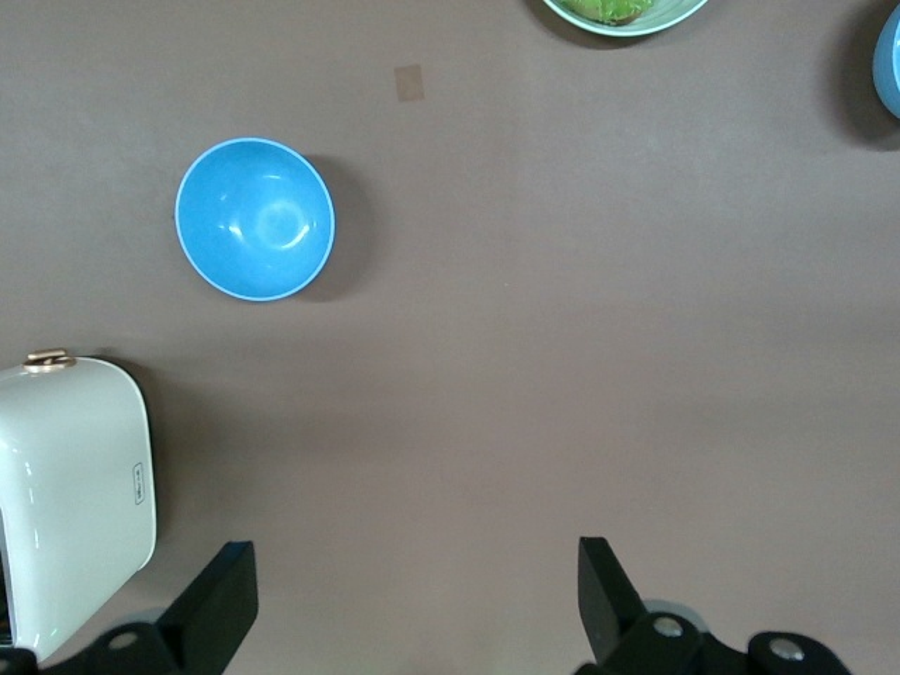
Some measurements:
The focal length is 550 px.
Operator: What does the arm have to do, in the gripper's frame, to bring its fingertips to the blue bowl near (x=255, y=210), in inches?
Robot: Your fingertips get to the blue bowl near (x=255, y=210) if you move the hand 6.8 inches left, 6.1 inches up and 13.8 inches forward.
Operator: You're trying to reach the toaster near (x=76, y=467). Move left or right?
Robot: In this image, the toaster near (x=76, y=467) sits on the gripper's left.
Operator: What's the approach-axis offset to the toaster near (x=76, y=467) from the fingertips, in inches?
Robot: For the fingertips to be even with the toaster near (x=76, y=467), the arm must advance 10.9 inches.
